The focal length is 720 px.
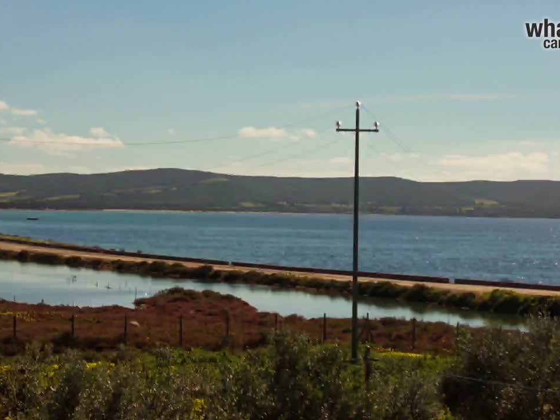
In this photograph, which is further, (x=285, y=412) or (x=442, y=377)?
(x=442, y=377)

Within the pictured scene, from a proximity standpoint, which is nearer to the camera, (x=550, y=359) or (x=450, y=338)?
(x=550, y=359)

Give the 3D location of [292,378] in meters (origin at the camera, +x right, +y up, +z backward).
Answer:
(0.27, -3.71, -15.76)

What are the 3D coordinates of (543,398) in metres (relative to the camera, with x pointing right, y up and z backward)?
(6.47, -4.63, -17.83)

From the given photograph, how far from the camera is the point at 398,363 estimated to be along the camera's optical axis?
18366 mm

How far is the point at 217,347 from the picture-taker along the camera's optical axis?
40.1 meters

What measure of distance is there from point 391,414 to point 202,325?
1358 inches

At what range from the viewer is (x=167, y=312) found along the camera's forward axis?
60.5 meters

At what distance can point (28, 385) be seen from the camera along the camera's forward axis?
1827cm

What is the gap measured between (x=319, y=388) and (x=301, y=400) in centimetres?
47

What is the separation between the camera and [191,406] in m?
16.0

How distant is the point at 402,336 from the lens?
46618 millimetres

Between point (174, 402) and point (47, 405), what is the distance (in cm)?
308

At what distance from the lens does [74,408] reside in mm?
15911

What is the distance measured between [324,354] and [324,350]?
180mm

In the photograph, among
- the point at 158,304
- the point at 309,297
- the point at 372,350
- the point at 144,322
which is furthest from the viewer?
the point at 309,297

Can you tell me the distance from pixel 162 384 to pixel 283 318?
134 feet

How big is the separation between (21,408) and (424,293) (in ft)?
205

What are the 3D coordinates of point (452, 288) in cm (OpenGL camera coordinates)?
(1918, -875, -8066)

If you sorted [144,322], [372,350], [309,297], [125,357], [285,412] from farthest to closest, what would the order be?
1. [309,297]
2. [144,322]
3. [372,350]
4. [125,357]
5. [285,412]

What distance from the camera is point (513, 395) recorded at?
59.9ft

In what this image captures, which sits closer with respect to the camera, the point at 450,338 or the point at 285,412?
the point at 285,412

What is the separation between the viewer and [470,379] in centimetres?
2015
